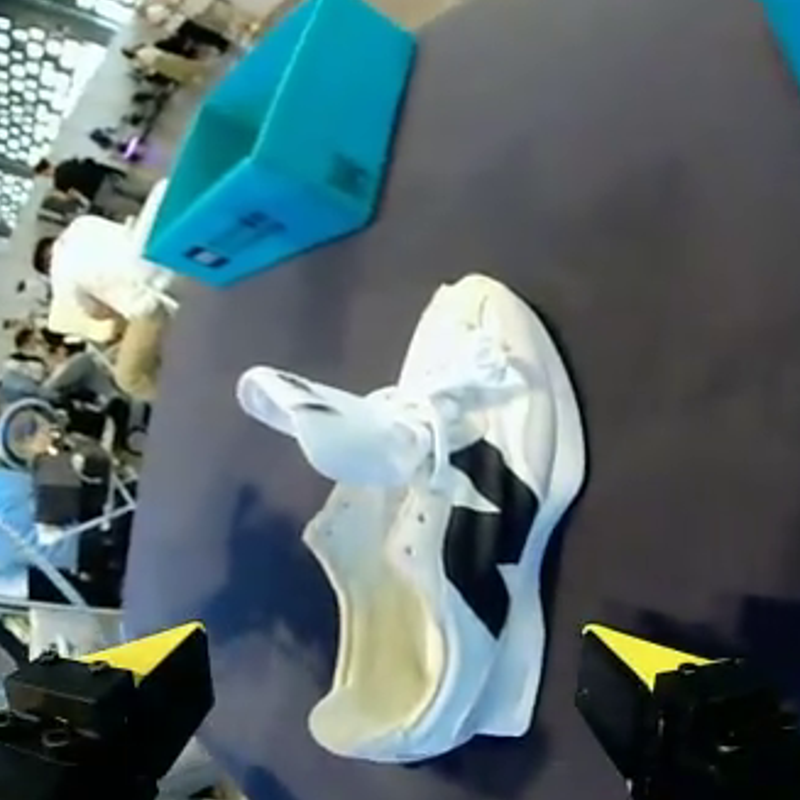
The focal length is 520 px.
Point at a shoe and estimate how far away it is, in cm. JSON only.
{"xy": [456, 463], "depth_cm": 25.5}
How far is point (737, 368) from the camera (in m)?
0.225
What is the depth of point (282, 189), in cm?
42.9
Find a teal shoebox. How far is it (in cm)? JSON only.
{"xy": [282, 162], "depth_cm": 40.3}
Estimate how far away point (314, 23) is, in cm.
40.1
